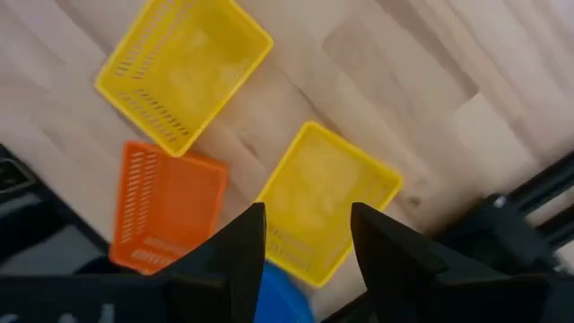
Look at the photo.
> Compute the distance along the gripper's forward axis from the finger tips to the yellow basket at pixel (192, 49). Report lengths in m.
About 0.254 m.
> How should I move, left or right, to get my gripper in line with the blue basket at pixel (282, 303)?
Left.
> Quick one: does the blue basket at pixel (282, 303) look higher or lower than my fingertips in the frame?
Lower.
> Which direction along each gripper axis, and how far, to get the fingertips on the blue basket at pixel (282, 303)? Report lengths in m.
Left: 0.013 m, down: 0.232 m, forward: 0.179 m.
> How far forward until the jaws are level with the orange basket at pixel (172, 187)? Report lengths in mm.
About 241 mm.
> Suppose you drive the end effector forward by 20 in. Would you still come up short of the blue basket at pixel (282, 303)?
No.
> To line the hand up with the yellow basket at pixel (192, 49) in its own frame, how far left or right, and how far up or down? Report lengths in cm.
Left: 11.4 cm, up: 6.0 cm.
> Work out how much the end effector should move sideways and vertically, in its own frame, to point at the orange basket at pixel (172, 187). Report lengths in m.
Left: 0.153 m, down: 0.105 m.
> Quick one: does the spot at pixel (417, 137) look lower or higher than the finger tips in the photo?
Higher.
